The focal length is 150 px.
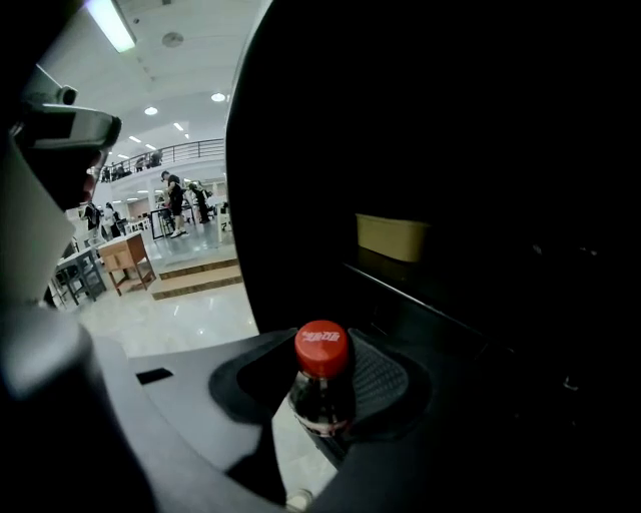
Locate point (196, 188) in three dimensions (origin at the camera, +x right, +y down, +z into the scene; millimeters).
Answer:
(-3709, -1979, 3463)

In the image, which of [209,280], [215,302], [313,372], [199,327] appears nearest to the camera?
[313,372]

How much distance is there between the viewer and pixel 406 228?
0.152m

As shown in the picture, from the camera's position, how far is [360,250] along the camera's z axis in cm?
21.4

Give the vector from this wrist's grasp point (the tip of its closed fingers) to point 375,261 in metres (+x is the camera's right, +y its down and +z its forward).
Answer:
(0.071, -0.047, 0.075)

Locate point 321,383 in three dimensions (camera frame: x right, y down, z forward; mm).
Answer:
(-2, 75, 74)

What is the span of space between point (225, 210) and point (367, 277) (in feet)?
9.452

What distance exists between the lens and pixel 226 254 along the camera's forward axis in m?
2.015

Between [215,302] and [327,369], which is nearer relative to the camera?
[327,369]

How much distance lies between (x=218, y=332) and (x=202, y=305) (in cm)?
51.2

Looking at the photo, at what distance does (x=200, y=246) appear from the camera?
2.250 meters

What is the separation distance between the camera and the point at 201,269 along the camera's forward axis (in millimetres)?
1762

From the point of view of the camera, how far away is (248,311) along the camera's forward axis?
129.9 cm

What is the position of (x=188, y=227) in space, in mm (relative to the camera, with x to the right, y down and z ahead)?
(-3691, -781, 3319)

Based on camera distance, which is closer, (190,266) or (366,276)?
(366,276)

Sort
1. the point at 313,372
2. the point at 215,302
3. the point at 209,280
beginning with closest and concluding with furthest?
1. the point at 313,372
2. the point at 215,302
3. the point at 209,280

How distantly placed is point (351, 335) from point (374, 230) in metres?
0.135

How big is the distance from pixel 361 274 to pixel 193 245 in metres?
3.277

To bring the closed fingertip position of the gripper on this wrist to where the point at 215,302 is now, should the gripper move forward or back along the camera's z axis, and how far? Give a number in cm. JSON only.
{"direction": "forward", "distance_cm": 127.7}

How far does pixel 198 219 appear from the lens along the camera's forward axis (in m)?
3.652

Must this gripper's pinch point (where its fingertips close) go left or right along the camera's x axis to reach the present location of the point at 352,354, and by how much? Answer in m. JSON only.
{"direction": "right", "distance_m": 0.025}

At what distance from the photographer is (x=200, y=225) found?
3508 millimetres

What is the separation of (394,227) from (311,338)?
142mm

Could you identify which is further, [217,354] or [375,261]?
[375,261]

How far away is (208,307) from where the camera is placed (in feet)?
4.256

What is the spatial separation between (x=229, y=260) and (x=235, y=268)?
153 millimetres

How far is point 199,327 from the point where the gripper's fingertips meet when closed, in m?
1.542
